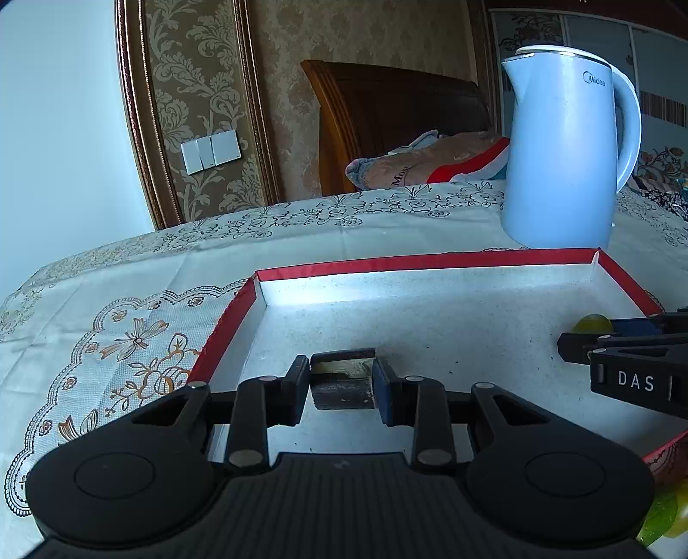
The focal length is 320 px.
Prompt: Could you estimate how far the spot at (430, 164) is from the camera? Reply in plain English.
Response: Approximately 103.8 cm.

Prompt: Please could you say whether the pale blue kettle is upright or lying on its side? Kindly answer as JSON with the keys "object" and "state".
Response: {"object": "pale blue kettle", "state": "upright"}

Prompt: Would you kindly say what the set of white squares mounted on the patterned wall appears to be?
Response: It appears to be a set of wall light switches.

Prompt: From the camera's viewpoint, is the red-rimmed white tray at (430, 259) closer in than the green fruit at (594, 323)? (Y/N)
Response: N

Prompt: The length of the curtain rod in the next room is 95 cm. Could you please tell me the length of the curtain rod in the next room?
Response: The curtain rod in the next room is 95 cm long.

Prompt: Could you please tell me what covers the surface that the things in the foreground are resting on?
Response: They are resting on a surface covered with a pale cloth decorated with floral embroidery.

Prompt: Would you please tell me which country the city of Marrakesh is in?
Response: Morocco

